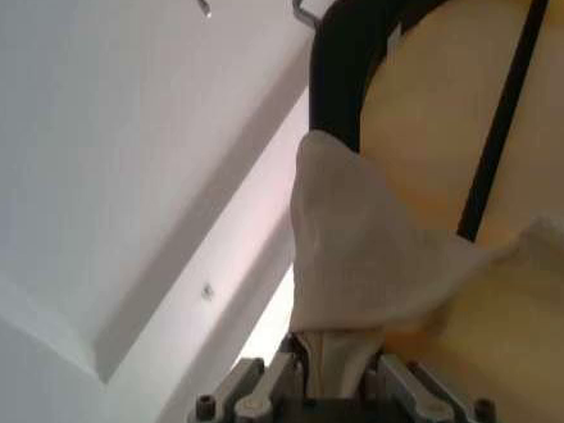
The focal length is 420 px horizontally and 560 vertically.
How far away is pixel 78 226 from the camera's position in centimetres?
195.5

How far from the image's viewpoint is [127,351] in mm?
2386

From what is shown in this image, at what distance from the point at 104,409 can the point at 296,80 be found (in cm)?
205.0

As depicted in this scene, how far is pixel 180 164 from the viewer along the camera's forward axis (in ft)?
7.874

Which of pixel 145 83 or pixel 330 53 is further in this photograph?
pixel 145 83

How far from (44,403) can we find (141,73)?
1243 millimetres

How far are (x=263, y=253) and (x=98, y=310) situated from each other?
1538mm

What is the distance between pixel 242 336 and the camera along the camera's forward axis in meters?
3.402

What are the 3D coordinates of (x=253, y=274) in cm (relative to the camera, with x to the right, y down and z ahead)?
(-23.9, 40.0, 352.3)

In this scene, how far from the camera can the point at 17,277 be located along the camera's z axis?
5.835ft

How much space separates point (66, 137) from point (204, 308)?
61.19 inches

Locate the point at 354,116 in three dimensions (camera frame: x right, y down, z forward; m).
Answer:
(0.041, -0.040, 0.231)

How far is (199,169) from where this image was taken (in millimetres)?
2571

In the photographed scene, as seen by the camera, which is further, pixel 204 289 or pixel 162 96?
pixel 204 289

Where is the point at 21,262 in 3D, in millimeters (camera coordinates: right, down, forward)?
(-1067, 156, 1769)

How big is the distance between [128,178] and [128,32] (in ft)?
1.806

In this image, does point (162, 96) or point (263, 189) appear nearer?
point (162, 96)

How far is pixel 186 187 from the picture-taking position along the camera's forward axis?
2.524m

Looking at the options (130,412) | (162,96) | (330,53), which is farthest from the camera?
(130,412)

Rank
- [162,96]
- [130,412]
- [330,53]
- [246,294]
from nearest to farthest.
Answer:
[330,53]
[162,96]
[130,412]
[246,294]

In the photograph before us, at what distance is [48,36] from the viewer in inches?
60.24

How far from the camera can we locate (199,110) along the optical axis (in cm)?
237.4

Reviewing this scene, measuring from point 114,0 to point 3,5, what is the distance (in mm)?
410
